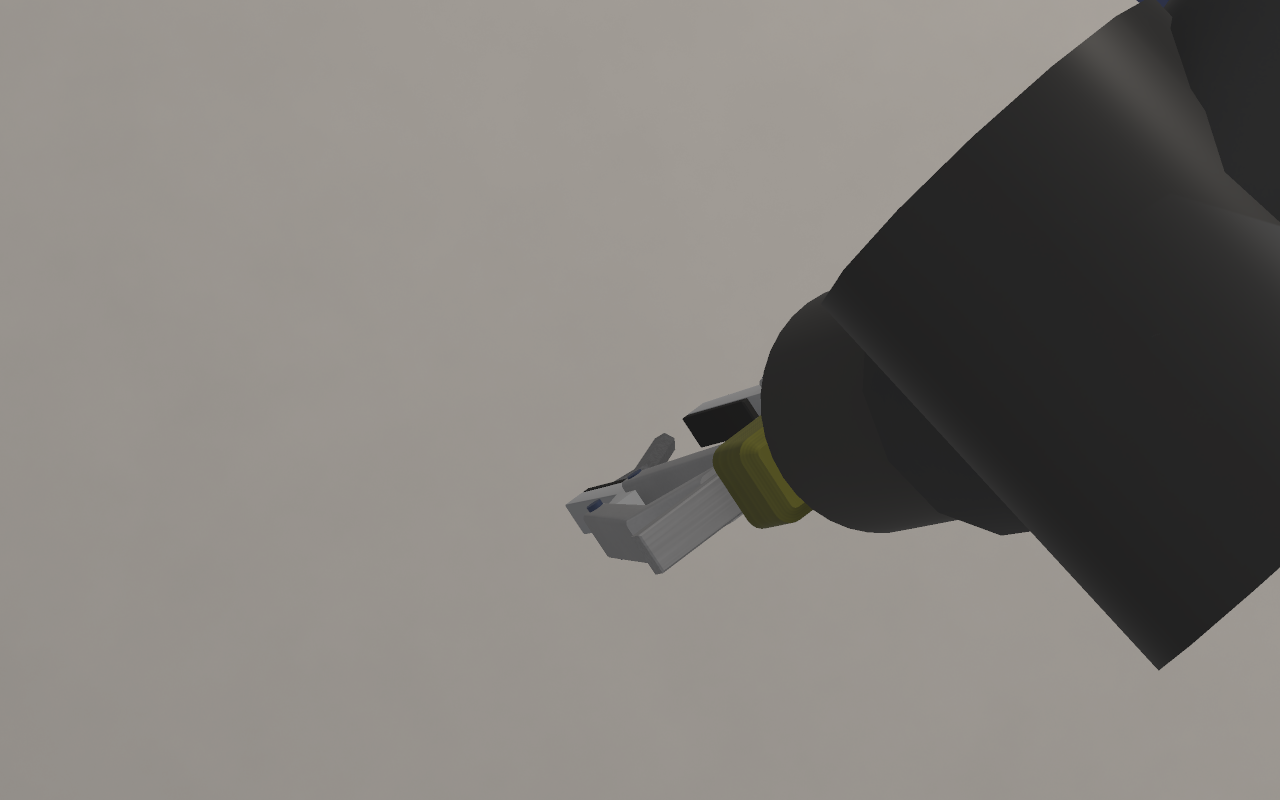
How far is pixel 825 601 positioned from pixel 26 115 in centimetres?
50.3

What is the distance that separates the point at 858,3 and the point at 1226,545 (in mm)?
1292

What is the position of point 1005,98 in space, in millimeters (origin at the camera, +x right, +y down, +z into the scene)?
(197, -163, 2057)

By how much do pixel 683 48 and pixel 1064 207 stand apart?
1.273 metres

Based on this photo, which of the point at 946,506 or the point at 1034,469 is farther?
the point at 946,506

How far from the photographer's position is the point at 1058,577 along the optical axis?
79.37 inches

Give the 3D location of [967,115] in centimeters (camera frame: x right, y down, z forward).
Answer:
(17.7, -15.3, 205.5)

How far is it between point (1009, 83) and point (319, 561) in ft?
1.481

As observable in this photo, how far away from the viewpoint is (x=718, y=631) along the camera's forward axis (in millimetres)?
2012

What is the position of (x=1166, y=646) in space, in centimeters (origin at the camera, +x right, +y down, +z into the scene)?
(11.4, 5.3, 82.2)

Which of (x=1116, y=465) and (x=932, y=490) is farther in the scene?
(x=932, y=490)

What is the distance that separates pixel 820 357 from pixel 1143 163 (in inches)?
5.97

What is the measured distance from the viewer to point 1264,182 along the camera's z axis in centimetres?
80.6

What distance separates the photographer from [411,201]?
2.048 m

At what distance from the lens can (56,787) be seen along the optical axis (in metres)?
1.999

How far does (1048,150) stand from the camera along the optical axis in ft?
2.627

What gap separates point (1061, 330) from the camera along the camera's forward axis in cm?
80.1

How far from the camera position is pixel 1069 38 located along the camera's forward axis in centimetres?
206.2

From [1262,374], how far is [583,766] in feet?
4.047

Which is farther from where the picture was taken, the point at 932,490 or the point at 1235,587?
the point at 932,490

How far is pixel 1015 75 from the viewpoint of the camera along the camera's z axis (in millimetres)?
2059
